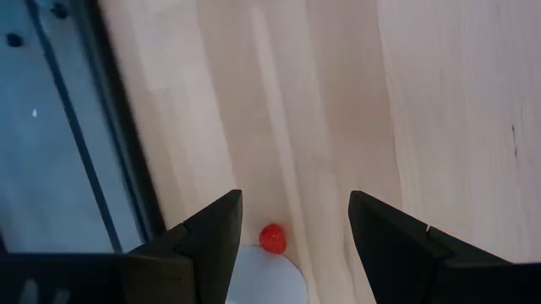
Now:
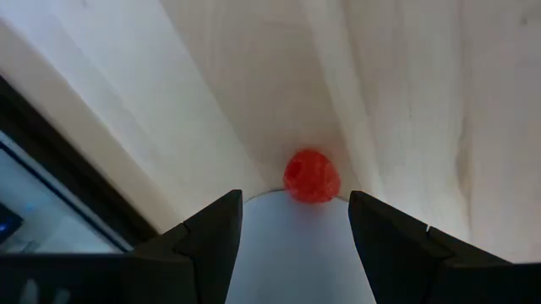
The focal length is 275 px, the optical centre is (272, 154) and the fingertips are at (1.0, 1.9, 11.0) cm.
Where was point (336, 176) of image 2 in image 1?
[285, 242]
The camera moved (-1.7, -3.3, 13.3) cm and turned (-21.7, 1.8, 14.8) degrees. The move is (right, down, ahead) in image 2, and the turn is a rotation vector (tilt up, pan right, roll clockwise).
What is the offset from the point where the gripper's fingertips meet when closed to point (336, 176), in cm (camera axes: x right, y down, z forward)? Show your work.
Match in image 1: (285, 242)
Lens distortion: small
Without the rotation = (285, 242) rotated by (21.7, -1.8, -14.8) degrees = (284, 131)
Disparity in x = 284 − 336 = -52 px
Pixels from centre = 284 − 272 = 12 px
Depth = (focal length × move right − pixels from centre × move ahead) / disparity = (275 × (-1.7) − 12 × 13.3) / (-52) = (-467.5 − 159.6) / (-52) = -627.1 / (-52) = 12.1 cm
Right of the camera = (x − centre x) × depth / focal length = (336 − 272) × 12.1 / 275 = 2.8 cm
Down from the camera = (y − centre y) × depth / focal length = (176 − 154) × 12.1 / 275 = 1.0 cm
From the fingertips = (right, down, depth) − fingertips = (2.8, 1.0, 12.1) − (1.0, 1.9, 11.0) = (1.8, -0.9, 1.1) cm
Between the fingers? maybe
